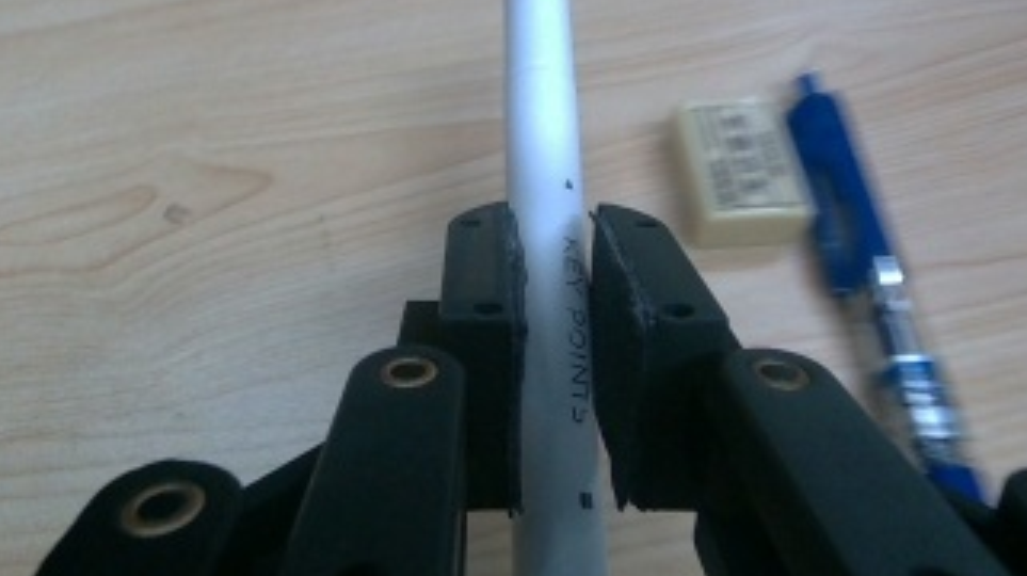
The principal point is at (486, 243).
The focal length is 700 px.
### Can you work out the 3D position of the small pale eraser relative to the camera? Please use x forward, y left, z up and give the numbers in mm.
(148, -53, 19)

